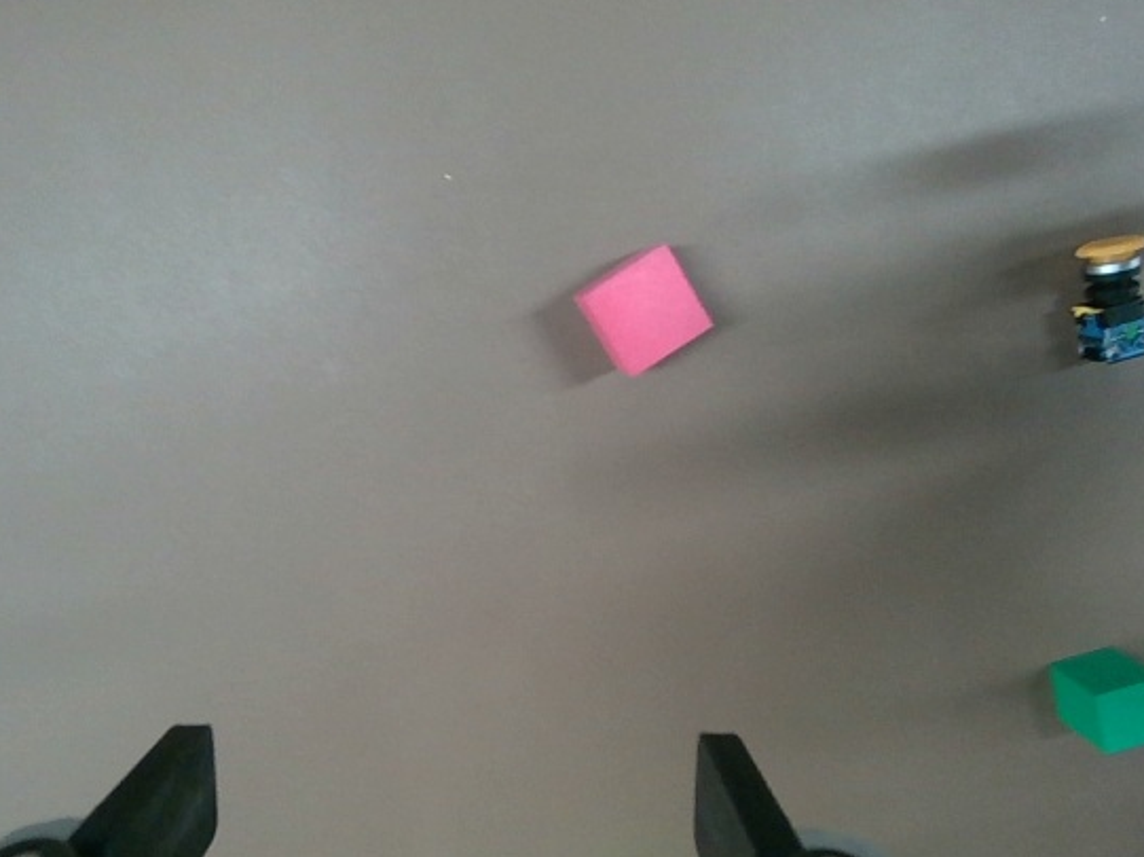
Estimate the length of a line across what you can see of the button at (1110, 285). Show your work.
Actual size ≈ 8.4 cm
Opposite edges: (1107, 237), (1116, 363)
Size in pixels = sqrt((1116 - 1107)^2 + (363 - 237)^2) = 126 px
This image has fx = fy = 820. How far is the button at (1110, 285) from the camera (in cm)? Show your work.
Distance from the camera = focal length * actual size / size in pixels = 820 * 8.4 / 126 = 54.7 cm
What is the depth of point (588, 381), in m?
0.571
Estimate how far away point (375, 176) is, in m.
0.540
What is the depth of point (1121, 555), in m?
0.606
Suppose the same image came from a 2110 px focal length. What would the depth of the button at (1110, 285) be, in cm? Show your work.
Distance from the camera = focal length * actual size / size in pixels = 2110 * 8.4 / 126 = 140.7 cm
